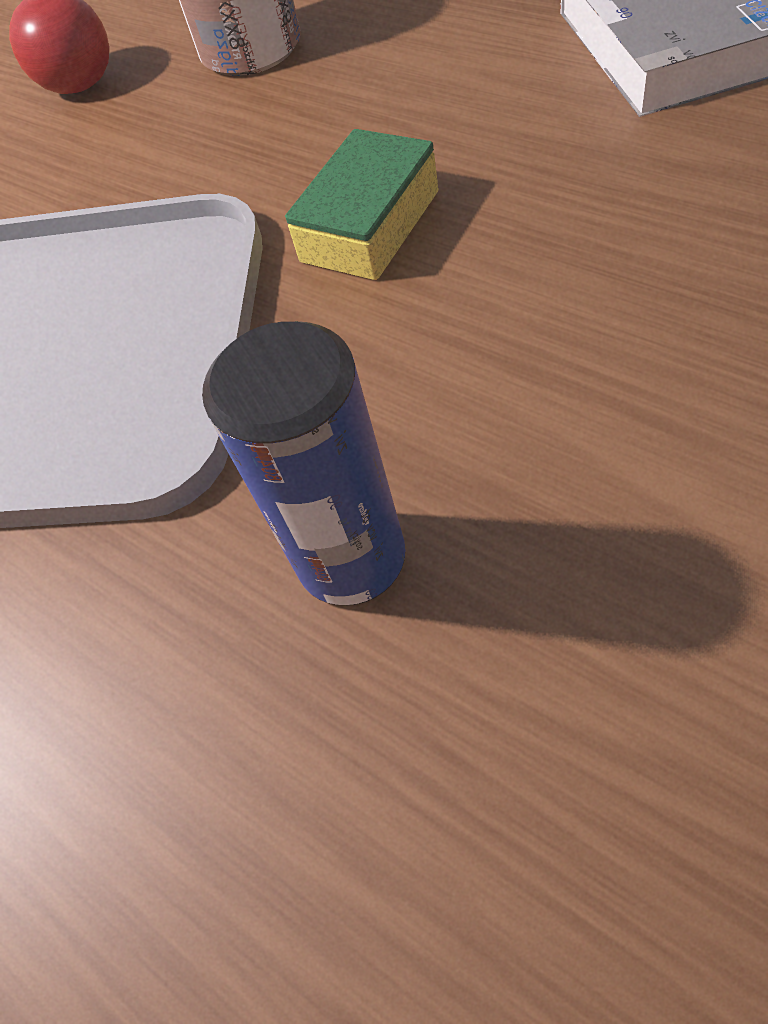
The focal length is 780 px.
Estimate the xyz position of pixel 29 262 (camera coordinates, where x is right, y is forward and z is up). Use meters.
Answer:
(-0.241, 0.530, 0.170)

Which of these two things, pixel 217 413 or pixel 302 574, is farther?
pixel 302 574

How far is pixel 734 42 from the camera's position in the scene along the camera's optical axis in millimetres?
488

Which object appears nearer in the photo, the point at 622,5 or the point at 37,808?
the point at 37,808

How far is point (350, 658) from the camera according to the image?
346mm

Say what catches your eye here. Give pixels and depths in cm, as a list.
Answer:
- sponge (364, 203): 45.4 cm

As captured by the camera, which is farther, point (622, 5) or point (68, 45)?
point (68, 45)

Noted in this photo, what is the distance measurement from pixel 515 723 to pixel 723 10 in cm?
48.4

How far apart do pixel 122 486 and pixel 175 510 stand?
0.035m

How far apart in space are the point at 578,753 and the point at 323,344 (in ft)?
0.614

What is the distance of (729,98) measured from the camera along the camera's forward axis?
0.508 meters

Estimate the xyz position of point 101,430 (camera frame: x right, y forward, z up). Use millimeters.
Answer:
(-159, 438, 46)

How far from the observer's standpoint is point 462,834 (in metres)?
0.301

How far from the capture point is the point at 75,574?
39.3 centimetres

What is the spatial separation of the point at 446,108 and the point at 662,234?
0.198m

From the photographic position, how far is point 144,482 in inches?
16.28

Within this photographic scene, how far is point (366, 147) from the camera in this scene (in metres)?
0.482

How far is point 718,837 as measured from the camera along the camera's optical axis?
286 millimetres
